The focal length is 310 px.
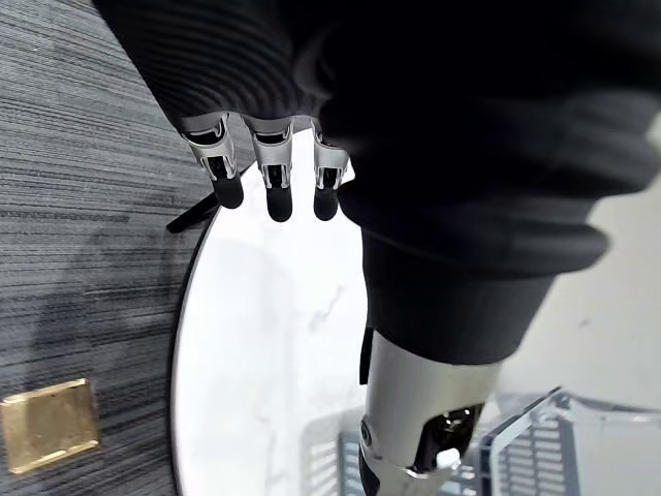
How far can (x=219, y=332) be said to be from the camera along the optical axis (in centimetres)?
30.0

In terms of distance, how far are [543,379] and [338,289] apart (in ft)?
2.216

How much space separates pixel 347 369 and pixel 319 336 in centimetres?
6.9

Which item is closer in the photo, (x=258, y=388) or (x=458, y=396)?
(x=458, y=396)

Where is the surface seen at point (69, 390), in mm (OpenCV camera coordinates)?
(-481, 235, 560)

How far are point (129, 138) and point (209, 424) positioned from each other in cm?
66.7

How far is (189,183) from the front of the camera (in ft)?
2.478

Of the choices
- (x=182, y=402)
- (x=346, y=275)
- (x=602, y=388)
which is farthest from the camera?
(x=602, y=388)

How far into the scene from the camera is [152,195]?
702 millimetres

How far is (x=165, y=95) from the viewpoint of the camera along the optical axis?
86 millimetres

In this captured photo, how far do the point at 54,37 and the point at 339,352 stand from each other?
82.1 centimetres

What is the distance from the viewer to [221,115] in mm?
103

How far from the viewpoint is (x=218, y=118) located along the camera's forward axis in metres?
0.104

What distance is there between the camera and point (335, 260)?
0.440 meters

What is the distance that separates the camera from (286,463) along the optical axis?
0.338 m

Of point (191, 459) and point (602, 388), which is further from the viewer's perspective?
point (602, 388)

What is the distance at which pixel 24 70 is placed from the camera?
0.576m

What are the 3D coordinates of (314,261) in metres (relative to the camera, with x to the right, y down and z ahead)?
(-0.032, 0.004, 0.410)

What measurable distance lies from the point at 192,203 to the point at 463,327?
0.797 meters

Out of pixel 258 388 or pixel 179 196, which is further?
pixel 179 196

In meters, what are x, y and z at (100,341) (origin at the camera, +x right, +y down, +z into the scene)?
(-0.457, 0.159, 0.604)

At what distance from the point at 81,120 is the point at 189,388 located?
0.658 m

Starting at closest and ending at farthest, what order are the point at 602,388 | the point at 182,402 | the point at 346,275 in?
the point at 182,402
the point at 346,275
the point at 602,388
